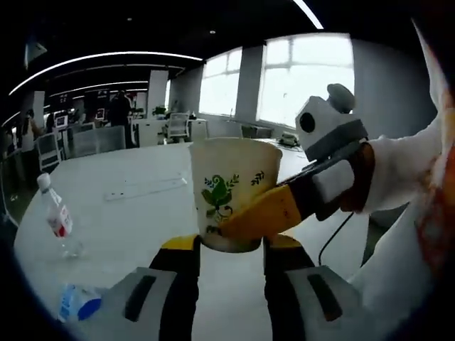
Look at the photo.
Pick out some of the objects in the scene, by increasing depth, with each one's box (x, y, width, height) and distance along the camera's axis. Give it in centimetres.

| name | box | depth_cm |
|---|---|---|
| office chair | [95, 126, 31, 27] | 79.2 |
| office chair | [167, 113, 23, 29] | 306.8 |
| green potted plant | [152, 106, 14, 9] | 310.2 |

